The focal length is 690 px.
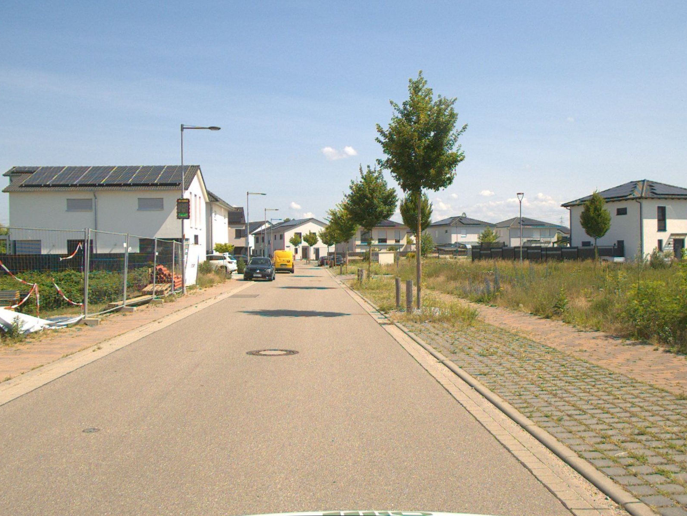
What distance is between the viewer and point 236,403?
718 centimetres

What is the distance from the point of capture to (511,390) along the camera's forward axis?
7.81 meters

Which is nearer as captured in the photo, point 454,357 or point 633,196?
point 454,357

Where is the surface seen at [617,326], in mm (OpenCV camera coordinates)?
(4924, 1176, 12492)

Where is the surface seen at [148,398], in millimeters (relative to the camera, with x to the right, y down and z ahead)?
(-2102, 1439, 7465)

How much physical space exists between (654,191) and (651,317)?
197ft

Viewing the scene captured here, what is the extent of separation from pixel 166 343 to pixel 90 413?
18.0 feet

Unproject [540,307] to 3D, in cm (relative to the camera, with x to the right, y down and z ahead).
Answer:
(481, 114, 1697)

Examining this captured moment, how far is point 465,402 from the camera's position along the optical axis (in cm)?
747

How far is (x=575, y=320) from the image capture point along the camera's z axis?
1425 cm

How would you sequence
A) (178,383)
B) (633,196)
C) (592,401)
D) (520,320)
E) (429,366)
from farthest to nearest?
(633,196)
(520,320)
(429,366)
(178,383)
(592,401)

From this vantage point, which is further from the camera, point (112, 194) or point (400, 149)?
point (112, 194)

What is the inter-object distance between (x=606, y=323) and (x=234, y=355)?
686 centimetres

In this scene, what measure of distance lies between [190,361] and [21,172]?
42.6 m

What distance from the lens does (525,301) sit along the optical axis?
18584 millimetres

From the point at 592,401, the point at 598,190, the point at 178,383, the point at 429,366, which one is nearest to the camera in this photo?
the point at 592,401

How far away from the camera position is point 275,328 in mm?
14996

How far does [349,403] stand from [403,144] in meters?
11.8

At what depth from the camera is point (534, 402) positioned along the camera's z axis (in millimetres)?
7222

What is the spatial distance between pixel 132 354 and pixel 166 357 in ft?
2.41

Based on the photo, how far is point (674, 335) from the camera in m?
10.9

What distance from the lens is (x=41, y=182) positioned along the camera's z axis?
146 ft

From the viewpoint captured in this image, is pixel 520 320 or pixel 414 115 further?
pixel 414 115
